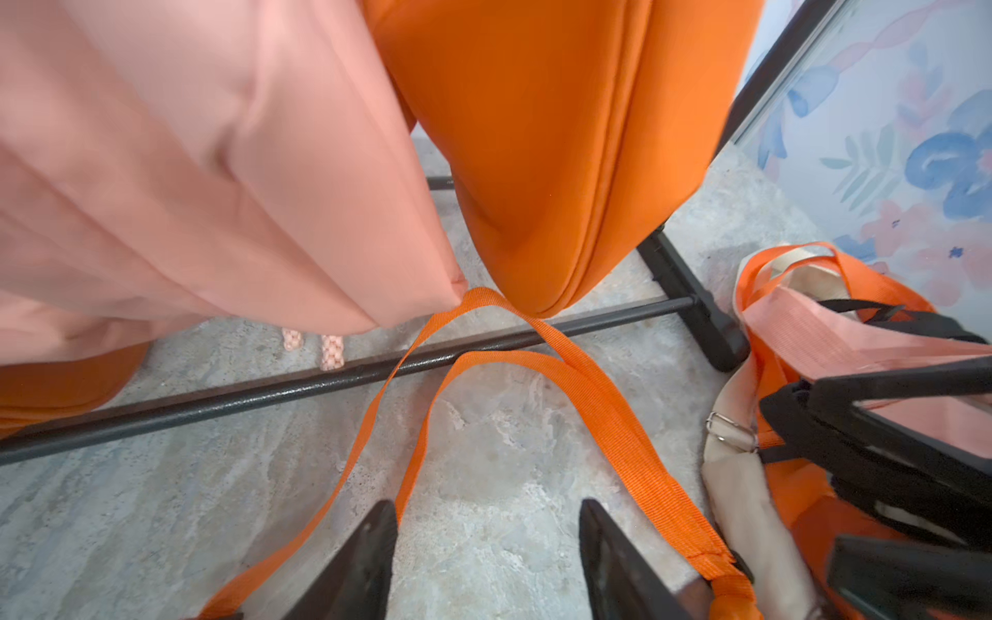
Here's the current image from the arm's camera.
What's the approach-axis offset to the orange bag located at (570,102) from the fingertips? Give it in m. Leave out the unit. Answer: 0.049
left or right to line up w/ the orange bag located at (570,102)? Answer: right
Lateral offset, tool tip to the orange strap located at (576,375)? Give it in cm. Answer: right by 6.8
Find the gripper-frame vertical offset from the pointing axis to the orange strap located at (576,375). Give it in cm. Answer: down by 7.3
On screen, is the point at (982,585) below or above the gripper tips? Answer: below
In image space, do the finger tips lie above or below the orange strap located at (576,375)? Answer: below
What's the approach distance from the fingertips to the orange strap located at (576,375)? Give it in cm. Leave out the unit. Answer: 15.9
